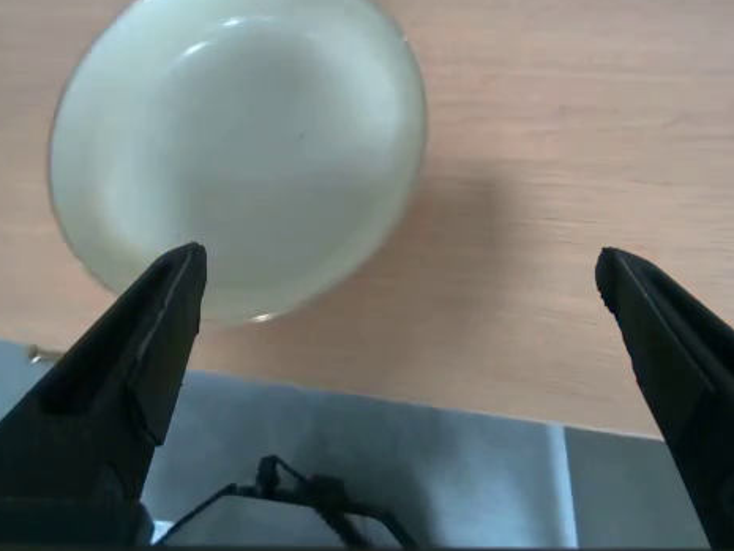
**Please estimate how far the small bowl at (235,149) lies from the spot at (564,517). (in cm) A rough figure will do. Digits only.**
88

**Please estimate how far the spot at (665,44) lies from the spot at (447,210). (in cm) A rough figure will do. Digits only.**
12

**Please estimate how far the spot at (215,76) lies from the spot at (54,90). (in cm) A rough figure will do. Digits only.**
8

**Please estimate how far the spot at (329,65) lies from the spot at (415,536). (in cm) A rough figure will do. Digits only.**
88

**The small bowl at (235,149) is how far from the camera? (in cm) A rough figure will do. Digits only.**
22

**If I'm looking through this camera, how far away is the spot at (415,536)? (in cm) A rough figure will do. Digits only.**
90

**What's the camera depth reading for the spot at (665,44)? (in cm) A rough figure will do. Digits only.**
22

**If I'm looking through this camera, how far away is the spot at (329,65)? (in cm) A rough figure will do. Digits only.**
22

